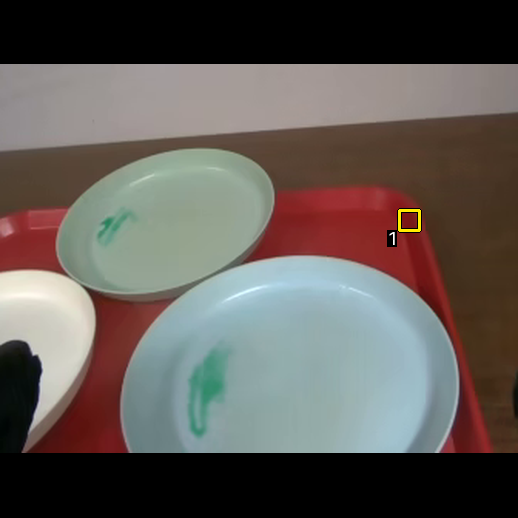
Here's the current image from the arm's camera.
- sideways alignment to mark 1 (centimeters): 10.7 right
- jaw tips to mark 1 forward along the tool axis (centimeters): 28.1
